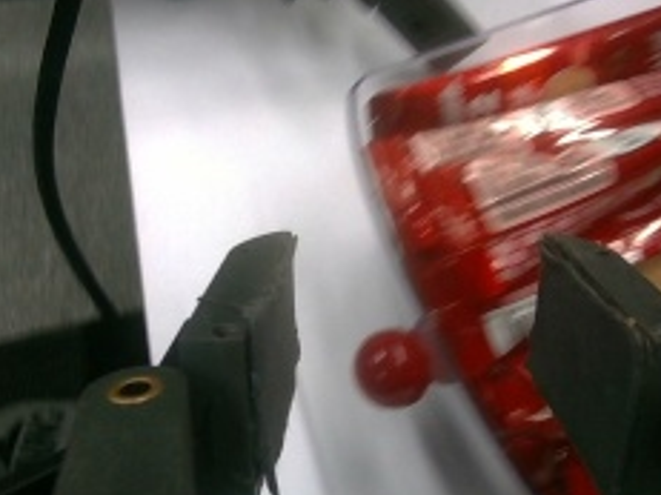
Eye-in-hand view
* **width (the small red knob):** 1.6 cm
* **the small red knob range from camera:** 13.0 cm
